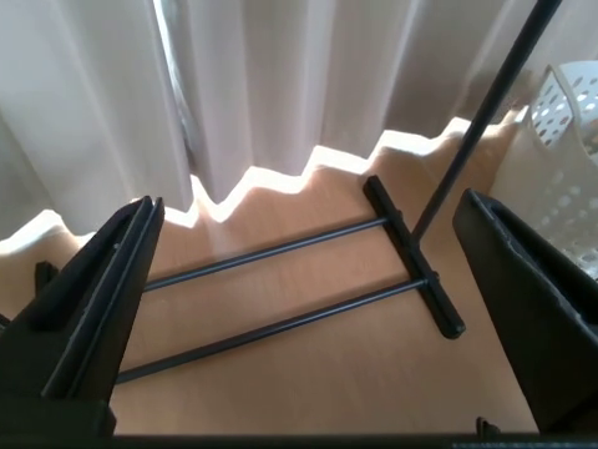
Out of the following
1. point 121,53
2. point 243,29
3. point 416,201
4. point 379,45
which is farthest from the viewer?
point 416,201

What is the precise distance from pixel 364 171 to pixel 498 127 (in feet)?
1.404

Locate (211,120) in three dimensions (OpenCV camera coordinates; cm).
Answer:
(-16.1, -19.1, 73.9)

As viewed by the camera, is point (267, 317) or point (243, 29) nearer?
point (243, 29)

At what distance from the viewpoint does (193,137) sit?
2.508 ft

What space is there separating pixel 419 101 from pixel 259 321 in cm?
63.7

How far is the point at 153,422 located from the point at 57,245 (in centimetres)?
44.7

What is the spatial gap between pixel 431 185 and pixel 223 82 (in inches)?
23.44

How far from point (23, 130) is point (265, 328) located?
1.768ft

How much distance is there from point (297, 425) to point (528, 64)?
0.936 m

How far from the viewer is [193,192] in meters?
0.930

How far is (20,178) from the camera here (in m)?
0.745

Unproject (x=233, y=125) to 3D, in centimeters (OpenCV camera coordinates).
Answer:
(-13.0, -19.7, 80.4)

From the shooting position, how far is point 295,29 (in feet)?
2.174

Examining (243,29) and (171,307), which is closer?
(243,29)

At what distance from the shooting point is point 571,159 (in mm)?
663

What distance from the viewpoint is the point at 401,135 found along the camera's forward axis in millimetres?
1091

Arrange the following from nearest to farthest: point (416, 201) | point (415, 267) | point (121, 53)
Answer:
point (121, 53) → point (415, 267) → point (416, 201)

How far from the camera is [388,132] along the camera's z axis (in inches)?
42.96

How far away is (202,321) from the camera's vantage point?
80.4 cm

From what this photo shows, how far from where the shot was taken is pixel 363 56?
2.613 ft

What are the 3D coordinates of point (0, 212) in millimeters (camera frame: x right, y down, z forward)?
(-605, -24, 790)

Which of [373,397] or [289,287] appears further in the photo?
[289,287]
